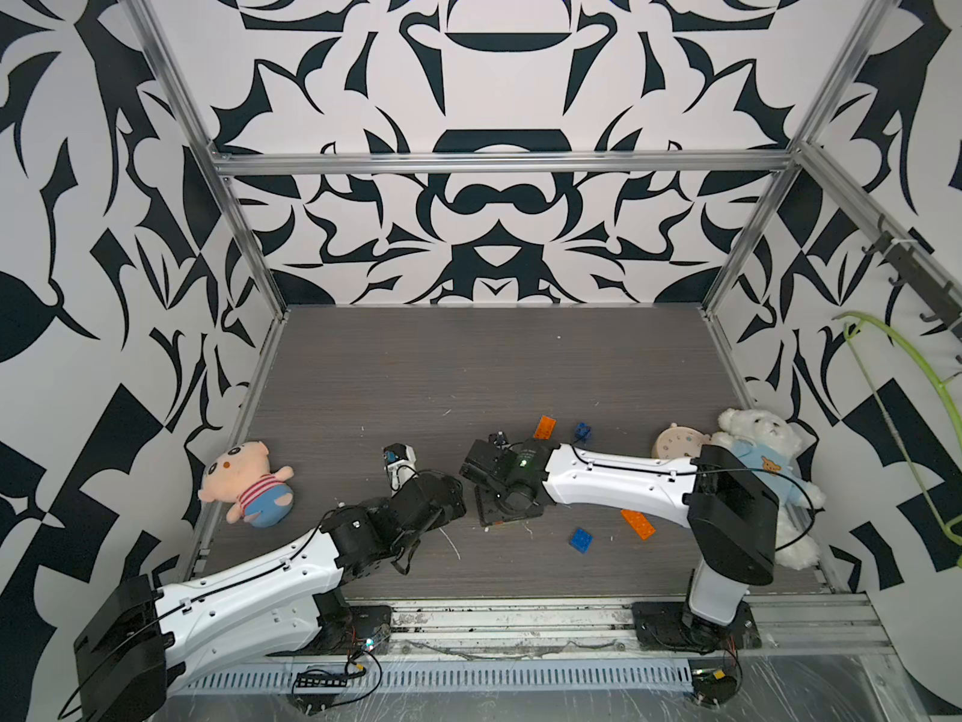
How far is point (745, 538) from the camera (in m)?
0.455
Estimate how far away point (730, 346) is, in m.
1.210
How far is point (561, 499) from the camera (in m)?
0.582
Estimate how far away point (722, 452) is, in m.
0.489
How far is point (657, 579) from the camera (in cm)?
81.0
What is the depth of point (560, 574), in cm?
81.5
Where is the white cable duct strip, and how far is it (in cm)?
(649, 671), 72.2 cm
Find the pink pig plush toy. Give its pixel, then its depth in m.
(262, 495), 0.823 m
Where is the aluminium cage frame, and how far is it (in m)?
(486, 628), 0.767 m
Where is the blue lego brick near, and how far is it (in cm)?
(582, 541), 82.9 cm
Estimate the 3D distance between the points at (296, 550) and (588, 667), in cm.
51.2
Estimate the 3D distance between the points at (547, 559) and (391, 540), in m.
0.357
